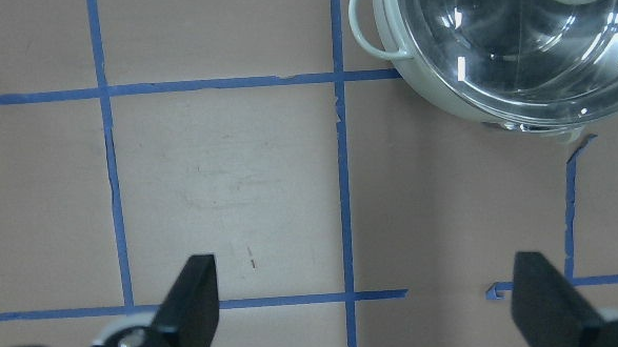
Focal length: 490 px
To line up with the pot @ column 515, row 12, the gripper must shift right.
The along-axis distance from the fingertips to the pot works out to 0.308 metres.
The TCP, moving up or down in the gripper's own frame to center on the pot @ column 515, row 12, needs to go 0.098 metres up.
